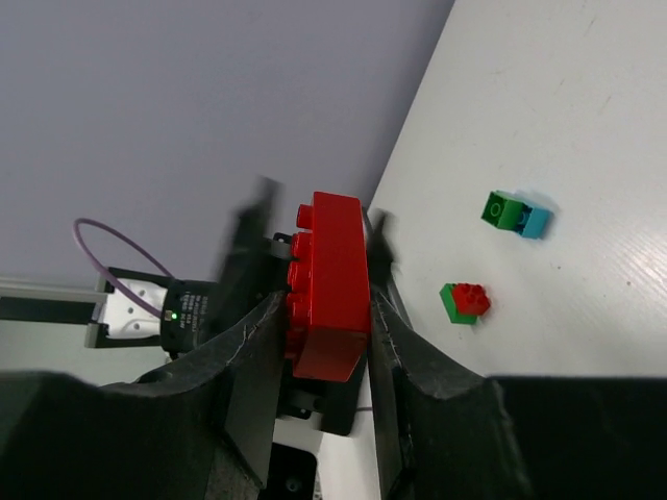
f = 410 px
further back: the surface at (501,69) or the surface at (165,335): The surface at (501,69)
the surface at (470,366) vs the surface at (210,364) nearer: The surface at (210,364)
point-to-point distance the surface at (224,155)–the surface at (210,364): 73.8 cm
the surface at (470,343)/the surface at (28,135) farther from lens: The surface at (28,135)
viewer distance to the surface at (224,155): 76.6 cm
line length the surface at (165,335) to the surface at (28,135): 61.7 cm
line length the surface at (470,366) to the surface at (470,343): 2.7 cm
